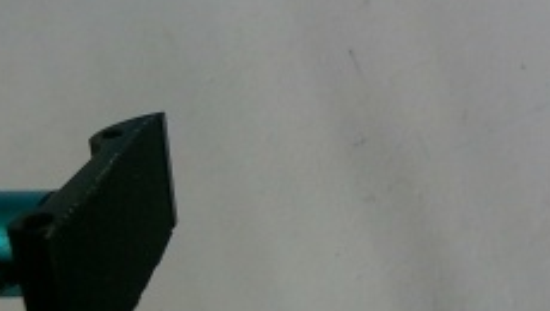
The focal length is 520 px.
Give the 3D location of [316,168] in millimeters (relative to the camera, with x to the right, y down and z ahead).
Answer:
(21, 6, 256)

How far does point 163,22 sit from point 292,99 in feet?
0.252

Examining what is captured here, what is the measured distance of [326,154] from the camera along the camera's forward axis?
255 millimetres

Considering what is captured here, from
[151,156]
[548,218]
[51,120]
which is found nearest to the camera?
[151,156]

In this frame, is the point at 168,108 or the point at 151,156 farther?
the point at 168,108

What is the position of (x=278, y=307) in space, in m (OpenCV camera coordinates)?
(0.003, 0.072, 0.258)

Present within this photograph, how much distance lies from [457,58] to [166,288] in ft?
0.597

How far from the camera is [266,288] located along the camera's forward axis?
0.259 meters

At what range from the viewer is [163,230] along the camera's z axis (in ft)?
0.336

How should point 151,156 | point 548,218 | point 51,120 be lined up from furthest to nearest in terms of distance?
point 51,120
point 548,218
point 151,156

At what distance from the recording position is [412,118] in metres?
0.250

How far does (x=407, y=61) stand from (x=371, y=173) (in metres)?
0.058

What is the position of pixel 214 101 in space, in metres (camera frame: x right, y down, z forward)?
(-0.030, -0.027, 0.262)

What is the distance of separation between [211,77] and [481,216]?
14.9 centimetres

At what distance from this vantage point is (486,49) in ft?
0.803

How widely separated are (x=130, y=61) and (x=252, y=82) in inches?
2.49

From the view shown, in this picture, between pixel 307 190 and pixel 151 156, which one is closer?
pixel 151 156

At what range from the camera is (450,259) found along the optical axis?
247mm

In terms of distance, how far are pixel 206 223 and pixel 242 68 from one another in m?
0.079

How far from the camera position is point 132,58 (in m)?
0.268

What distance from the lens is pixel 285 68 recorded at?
0.846 feet

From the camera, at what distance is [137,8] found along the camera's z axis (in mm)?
267
